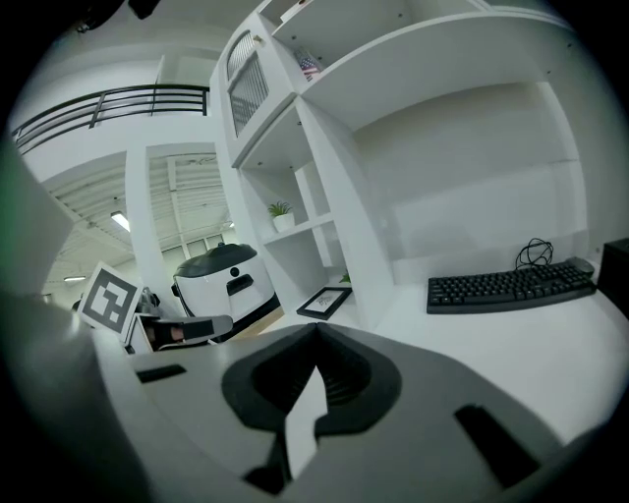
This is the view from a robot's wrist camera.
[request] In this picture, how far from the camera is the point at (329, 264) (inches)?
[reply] 23.2 inches
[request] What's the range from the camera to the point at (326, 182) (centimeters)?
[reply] 23.8 centimeters
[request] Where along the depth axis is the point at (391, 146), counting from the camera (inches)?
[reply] 13.9 inches
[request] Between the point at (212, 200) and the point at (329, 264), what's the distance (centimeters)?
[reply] 394.2 centimeters
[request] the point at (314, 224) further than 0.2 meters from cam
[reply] yep
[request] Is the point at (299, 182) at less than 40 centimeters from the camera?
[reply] nope
